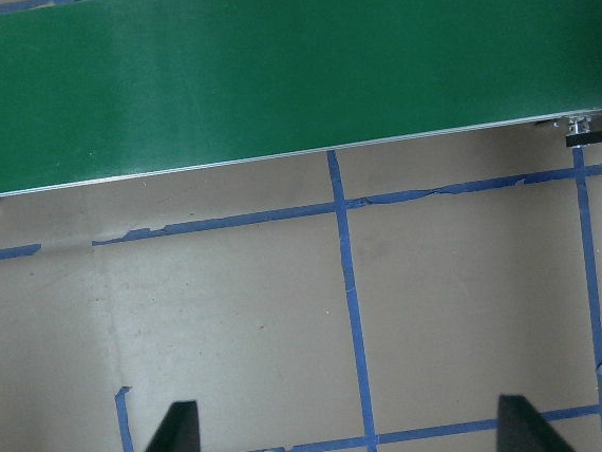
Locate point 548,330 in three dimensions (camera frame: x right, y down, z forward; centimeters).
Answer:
(25.0, 10.5, 48.7)

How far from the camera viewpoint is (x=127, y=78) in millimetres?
416

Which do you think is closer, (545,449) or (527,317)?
(545,449)

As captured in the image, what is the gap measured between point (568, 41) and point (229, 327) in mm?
403

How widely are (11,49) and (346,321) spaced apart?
388mm

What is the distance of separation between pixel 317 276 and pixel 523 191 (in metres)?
0.221

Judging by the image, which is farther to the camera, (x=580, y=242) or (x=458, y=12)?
(x=580, y=242)

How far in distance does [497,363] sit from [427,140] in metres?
0.236

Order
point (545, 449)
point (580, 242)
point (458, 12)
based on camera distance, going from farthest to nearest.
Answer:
point (580, 242) > point (458, 12) > point (545, 449)

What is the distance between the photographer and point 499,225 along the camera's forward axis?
0.483m

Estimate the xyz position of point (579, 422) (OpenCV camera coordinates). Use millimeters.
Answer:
(284, 201, 490)

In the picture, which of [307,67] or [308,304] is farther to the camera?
[308,304]

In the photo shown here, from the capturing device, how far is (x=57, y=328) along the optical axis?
49.8cm

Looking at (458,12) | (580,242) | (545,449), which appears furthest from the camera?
(580,242)

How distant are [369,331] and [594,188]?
265mm

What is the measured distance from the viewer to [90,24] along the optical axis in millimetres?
416

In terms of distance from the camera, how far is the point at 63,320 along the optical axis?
0.497 metres

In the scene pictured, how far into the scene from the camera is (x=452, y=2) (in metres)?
0.408

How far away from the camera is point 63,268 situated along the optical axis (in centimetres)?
49.5

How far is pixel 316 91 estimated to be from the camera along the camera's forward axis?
411 millimetres

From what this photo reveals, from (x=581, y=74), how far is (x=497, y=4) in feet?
0.300

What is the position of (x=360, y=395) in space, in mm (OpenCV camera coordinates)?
(61, 172, 494)

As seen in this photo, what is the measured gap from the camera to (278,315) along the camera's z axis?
0.492 meters
